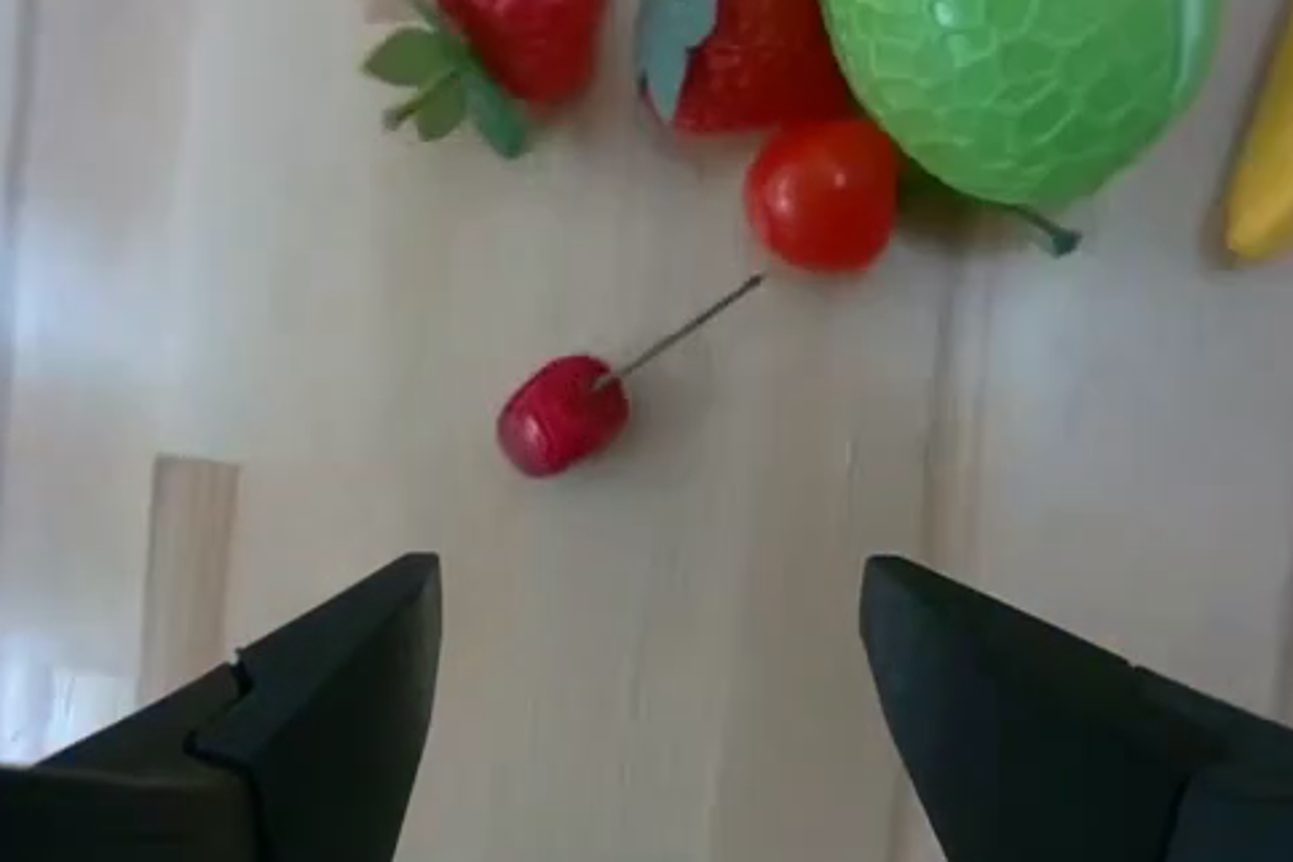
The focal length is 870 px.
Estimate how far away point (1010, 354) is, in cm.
15.0
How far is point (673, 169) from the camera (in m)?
0.17
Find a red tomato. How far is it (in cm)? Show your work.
Position in the image: (825, 167)
Edges: (745, 195), (895, 195)
Size in pixels = 895 - 745 = 150 px
Actual size ≈ 2.4 cm
Depth = focal length × actual size / size in pixels = 870 × 2.4 / 150 = 13.9 cm
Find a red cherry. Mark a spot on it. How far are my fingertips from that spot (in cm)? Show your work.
Where the fingertips would meet: at (655, 590), depth ≈ 11.0 cm
Red cherry: at (563, 416), depth ≈ 15.5 cm
Ahead = object depth - fingertip depth = 15.5 - 11.0 = 4.5 cm
Right of the fingertips ≈ -1.2 cm
Down from the fingertips ≈ -2.3 cm
Total distance = √(ahead² + right² + down²) = √(4.5² + (-1.2)² + (-2.3)²) = 5.2 cm
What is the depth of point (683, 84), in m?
0.14
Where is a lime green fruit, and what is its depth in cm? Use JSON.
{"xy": [1023, 54], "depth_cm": 11.3}
